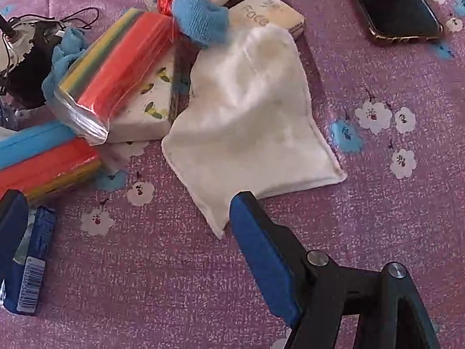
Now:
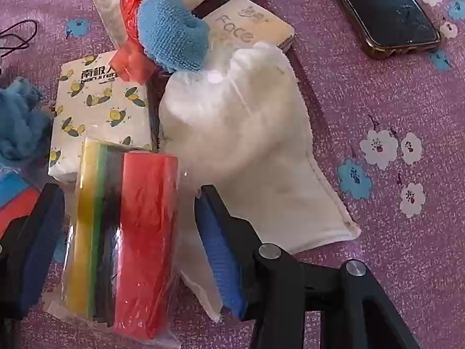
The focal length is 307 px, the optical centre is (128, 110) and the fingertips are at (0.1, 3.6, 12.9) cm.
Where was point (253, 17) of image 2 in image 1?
[271, 7]
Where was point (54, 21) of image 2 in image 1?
[114, 9]
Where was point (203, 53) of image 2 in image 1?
[224, 30]
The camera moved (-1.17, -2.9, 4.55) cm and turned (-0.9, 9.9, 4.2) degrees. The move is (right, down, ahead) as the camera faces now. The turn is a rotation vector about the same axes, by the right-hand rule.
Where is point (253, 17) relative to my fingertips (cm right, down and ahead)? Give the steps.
Match in image 1: (271, 7)
Lens distortion: too large to triangulate
Estimated depth: about 16.8 cm
Right of the camera: about 7.6 cm
Down from the camera: about -5.6 cm
From the fingertips = (right, down, depth) - fingertips = (7.6, -5.6, 16.8) - (0.1, 3.6, 12.9) = (7.5, -9.2, 3.9) cm
If I closed now, would that point be between the fingertips? no
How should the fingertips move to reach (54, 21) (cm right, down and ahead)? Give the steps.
Match in image 1: (114, 9)
Lens distortion: small
Corrected for the turn = (114, 9) rotated by (0.9, -9.9, -4.2) degrees = (52, 4)
Shift in y = 4 - 21 = -17 px
Pixels from centre = 4 - 110 = -106 px
Depth = (focal length * move down - pixels from centre * move ahead) / shift = (307 * (-2.9) - (-106) * 4.55) / (-17) = (-890.3 - (-482.3)) / (-17) = -408 / (-17) = 24.0 cm
Right of the camera: about -6.1 cm
Down from the camera: about -7.3 cm
From the fingertips = (right, down, depth) - fingertips = (-6.1, -7.3, 24.0) - (0.1, 3.6, 12.9) = (-6.2, -10.9, 11.1) cm
If I closed now, would that point be between the fingertips? no
